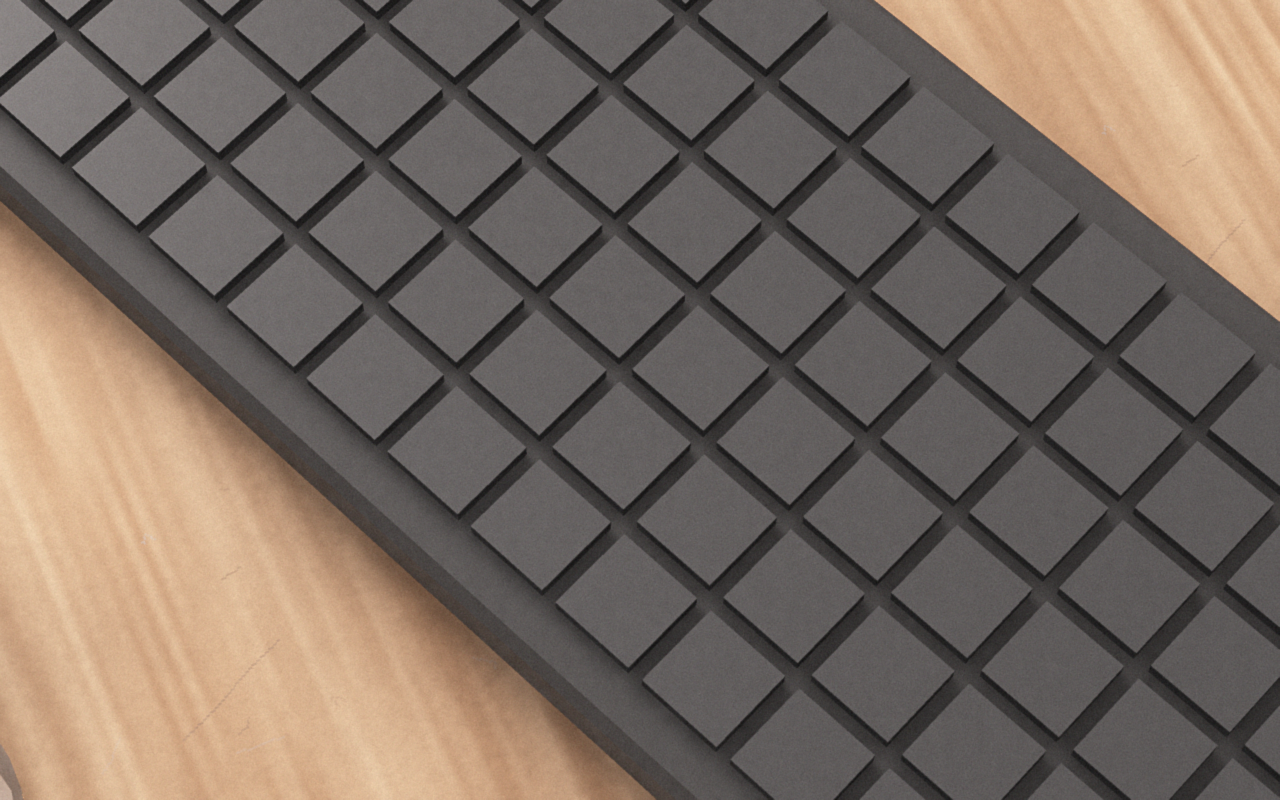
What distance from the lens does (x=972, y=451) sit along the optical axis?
0.497 meters

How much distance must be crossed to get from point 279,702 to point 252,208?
0.084 m

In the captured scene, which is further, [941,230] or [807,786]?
[941,230]

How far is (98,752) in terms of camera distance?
1.624 ft

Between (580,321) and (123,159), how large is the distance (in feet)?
0.274

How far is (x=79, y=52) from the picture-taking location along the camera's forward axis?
53.0 centimetres

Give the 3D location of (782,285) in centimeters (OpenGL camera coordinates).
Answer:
(2.4, 1.9, -50.9)

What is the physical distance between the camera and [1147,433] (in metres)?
0.499

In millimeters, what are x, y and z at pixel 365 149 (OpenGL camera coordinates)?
(-47, 43, -523)

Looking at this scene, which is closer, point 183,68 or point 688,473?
point 688,473

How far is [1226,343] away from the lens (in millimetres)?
505

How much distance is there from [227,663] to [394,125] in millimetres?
96

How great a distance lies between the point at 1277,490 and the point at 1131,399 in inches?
1.09

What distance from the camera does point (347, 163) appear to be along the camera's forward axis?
1.701ft

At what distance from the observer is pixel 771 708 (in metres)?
0.483

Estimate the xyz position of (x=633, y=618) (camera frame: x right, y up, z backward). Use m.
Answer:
(-0.001, -0.035, -0.486)

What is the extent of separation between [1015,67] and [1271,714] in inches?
5.12

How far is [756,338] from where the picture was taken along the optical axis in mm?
508

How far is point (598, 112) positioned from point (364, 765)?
0.118 meters

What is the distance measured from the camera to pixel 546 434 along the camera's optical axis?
1.645ft
